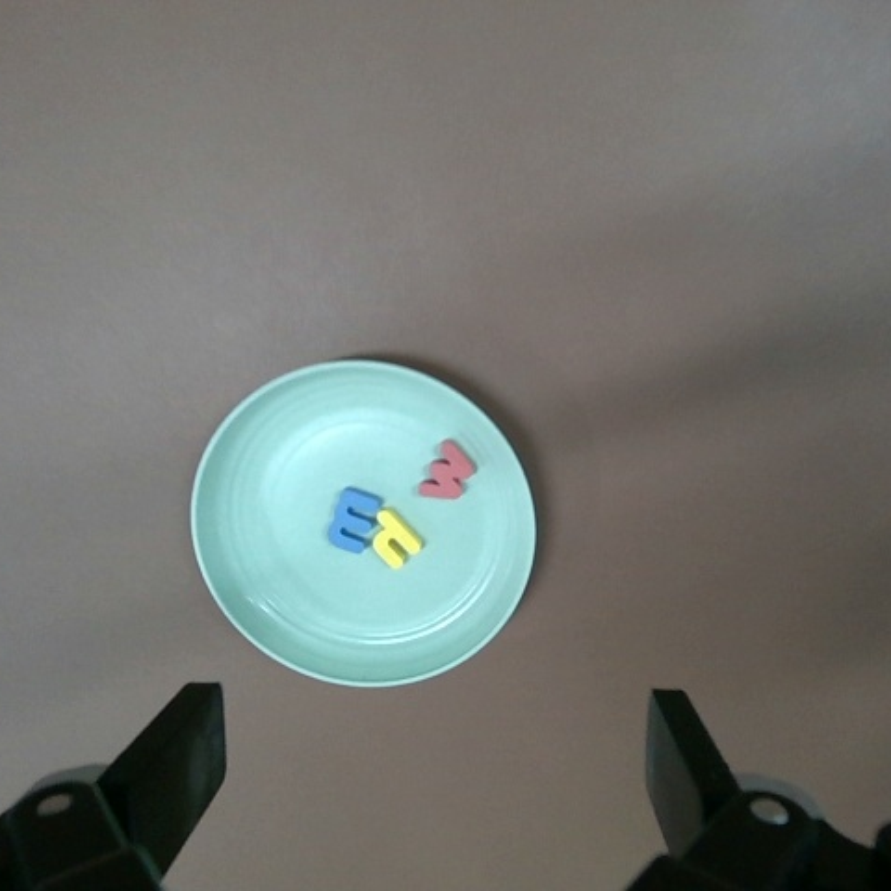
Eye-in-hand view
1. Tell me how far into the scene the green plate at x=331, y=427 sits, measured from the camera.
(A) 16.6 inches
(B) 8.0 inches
A
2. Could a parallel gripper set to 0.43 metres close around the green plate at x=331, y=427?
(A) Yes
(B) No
A
